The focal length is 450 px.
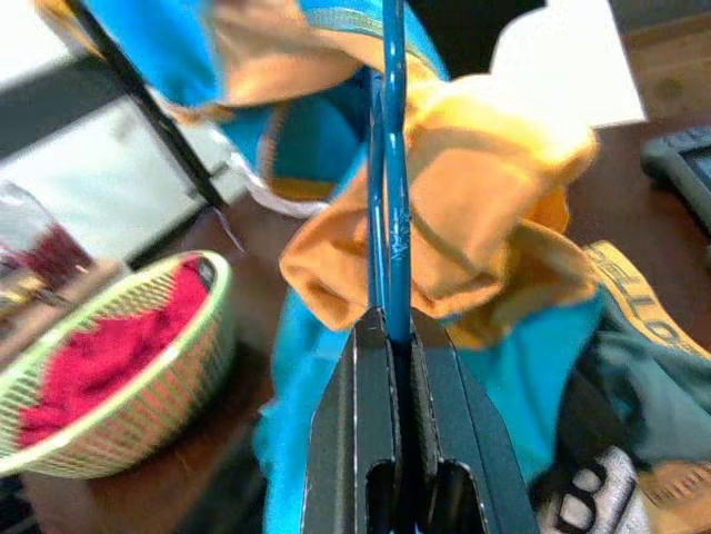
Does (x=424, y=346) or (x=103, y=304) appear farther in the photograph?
(x=103, y=304)

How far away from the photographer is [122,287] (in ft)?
1.95

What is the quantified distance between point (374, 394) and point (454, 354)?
19mm

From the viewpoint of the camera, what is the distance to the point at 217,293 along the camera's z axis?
1.480ft

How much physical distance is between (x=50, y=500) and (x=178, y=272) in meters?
0.26

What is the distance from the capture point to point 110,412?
0.36m

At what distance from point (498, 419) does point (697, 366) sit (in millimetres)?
218

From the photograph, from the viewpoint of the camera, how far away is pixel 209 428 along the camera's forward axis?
42.6cm

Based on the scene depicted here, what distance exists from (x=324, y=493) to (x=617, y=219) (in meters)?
0.39

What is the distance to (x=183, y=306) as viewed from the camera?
1.645 feet

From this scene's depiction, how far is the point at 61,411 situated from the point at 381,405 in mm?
522

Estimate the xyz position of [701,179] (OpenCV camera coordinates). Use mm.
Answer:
(242, -57, 310)

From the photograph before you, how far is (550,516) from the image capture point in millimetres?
204

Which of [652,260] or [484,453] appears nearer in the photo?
[484,453]

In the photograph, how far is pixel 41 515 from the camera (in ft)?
1.44

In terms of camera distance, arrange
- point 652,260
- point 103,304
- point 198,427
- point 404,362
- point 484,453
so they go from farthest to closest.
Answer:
point 103,304, point 198,427, point 652,260, point 404,362, point 484,453

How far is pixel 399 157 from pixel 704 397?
9.12 inches

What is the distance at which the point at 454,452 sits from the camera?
0.07 m

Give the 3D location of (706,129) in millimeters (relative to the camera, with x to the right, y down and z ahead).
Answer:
(283, -107, 358)

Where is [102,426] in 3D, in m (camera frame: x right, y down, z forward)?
(-0.207, 0.134, 0.363)

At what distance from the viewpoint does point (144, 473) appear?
1.370 feet

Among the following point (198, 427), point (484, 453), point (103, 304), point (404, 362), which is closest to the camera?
point (484, 453)

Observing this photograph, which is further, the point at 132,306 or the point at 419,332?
the point at 132,306
